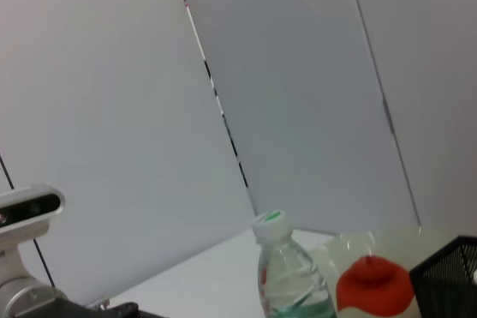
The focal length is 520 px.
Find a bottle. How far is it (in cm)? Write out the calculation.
Position in the image: (297, 314)
Opposite edges: (264, 315), (330, 295)
Size in pixels = sqrt((330 - 264)**2 + (315 - 295)**2) = 69 px
True size ~ 5.8 cm
Depth = focal length * true size / size in pixels = 520 * 5.8 / 69 = 43.7 cm
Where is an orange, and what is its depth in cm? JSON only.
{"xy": [374, 284], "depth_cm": 54.0}
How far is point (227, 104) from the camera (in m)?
0.99
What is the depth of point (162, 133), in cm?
96.2
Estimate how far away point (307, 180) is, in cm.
86.6
